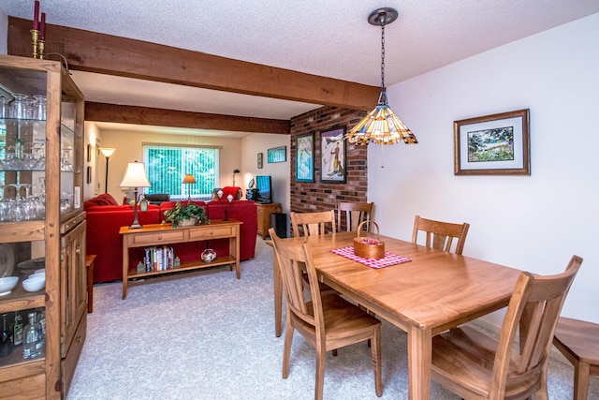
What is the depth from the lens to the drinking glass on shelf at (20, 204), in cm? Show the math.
Opposite edges: (18, 184), (21, 220)
Physical size across the line of sight ~ 19.9 cm
Apparent size = sqrt((21 - 18)**2 + (220 - 184)**2) = 36 px
Focal length ~ 290 px
Distance = focal length * physical size / apparent size = 290 * 19.9 / 36 = 160.3 cm
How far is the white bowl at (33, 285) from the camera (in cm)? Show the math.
Opposite edges: (22, 286), (45, 282)
Physical size across the line of sight ~ 12.3 cm
Apparent size = sqrt((45 - 22)**2 + (286 - 282)**2) = 23 px
Distance = focal length * physical size / apparent size = 290 * 12.3 / 23 = 155.1 cm
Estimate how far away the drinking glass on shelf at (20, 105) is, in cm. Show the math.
Opposite edges: (21, 94), (21, 119)
Physical size across the line of sight ~ 14.0 cm
Apparent size = 119 - 94 = 25 px
Distance = focal length * physical size / apparent size = 290 * 14.0 / 25 = 162.4 cm
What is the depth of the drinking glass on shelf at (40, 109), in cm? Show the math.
Opposite edges: (39, 95), (39, 120)
Physical size across the line of sight ~ 13.9 cm
Apparent size = 120 - 95 = 25 px
Distance = focal length * physical size / apparent size = 290 * 13.9 / 25 = 161.2 cm
